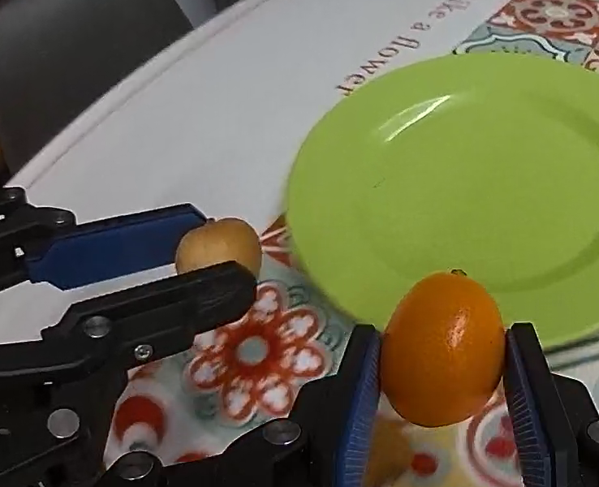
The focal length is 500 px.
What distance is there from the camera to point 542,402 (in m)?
0.08

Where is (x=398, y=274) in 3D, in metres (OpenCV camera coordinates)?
(0.046, 0.015, 0.231)

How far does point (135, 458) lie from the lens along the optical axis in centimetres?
7.9

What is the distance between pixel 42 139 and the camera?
760mm

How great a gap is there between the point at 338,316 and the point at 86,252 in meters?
0.13

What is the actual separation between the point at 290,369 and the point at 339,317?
35 millimetres

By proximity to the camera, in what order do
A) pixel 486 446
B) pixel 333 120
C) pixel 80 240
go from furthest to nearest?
pixel 333 120, pixel 486 446, pixel 80 240

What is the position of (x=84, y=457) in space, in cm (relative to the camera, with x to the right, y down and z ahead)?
(-4.4, 4.0, 8.5)

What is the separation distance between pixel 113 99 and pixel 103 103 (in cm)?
1.1

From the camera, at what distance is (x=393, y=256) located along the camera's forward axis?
0.803 ft

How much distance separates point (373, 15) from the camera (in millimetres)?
430

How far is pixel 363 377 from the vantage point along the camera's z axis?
97 millimetres

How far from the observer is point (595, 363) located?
0.602 feet

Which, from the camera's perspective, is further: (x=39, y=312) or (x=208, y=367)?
(x=39, y=312)

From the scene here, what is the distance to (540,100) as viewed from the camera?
0.908 feet

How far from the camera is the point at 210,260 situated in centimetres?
15.2

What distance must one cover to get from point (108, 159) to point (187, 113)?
0.260 ft

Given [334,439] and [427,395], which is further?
[427,395]

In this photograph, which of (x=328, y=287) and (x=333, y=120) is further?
(x=333, y=120)

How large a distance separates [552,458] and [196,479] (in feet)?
0.19

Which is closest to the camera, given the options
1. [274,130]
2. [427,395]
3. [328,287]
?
[427,395]

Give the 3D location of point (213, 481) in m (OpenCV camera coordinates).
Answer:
(-0.016, 0.037, 0.072)
